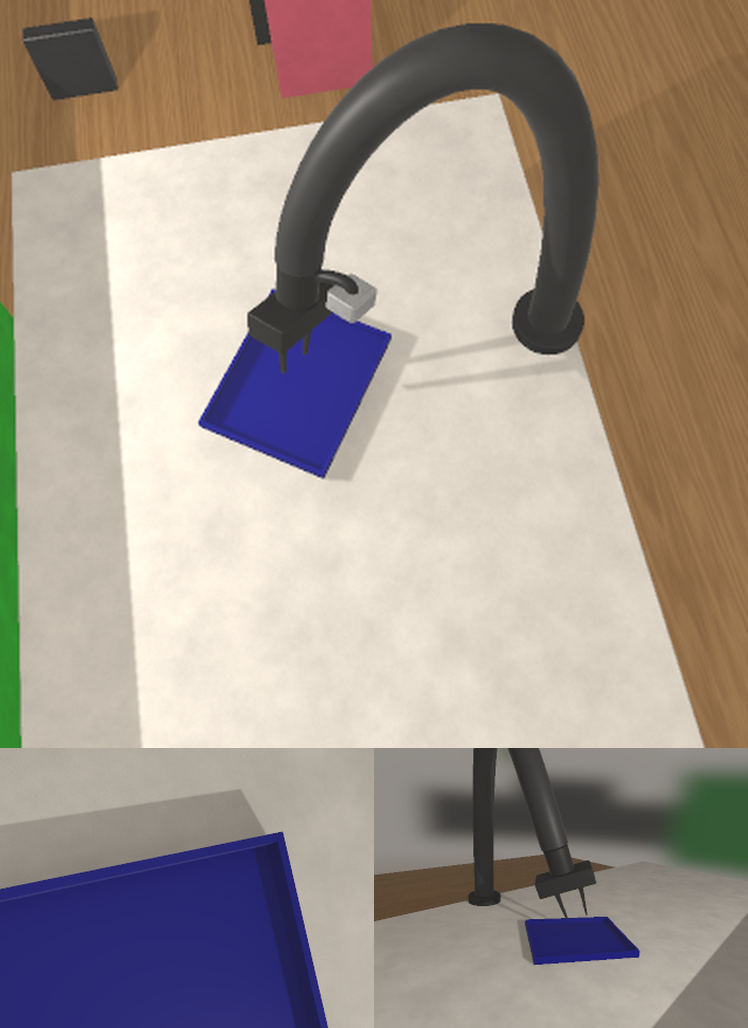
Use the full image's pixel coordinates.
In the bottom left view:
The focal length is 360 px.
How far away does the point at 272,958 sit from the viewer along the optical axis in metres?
0.212

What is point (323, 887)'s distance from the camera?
235mm

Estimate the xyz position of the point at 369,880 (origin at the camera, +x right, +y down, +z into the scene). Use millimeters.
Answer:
(121, -5, 250)

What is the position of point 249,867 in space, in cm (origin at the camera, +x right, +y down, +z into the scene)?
(3.6, -1.2, 21.2)

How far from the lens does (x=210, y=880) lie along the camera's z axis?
201mm

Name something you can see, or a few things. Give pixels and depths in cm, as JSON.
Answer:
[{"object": "tray", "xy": [113, 989], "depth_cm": 17.5}]

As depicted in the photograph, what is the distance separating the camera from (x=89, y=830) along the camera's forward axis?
0.592 ft

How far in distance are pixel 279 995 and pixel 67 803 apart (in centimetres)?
15.9

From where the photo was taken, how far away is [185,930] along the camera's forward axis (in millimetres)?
193

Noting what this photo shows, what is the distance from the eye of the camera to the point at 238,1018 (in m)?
0.200

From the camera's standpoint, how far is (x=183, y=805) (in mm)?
202

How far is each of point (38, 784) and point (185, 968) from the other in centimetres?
12.1

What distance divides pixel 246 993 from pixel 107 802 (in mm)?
131

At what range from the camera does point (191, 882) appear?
197 millimetres
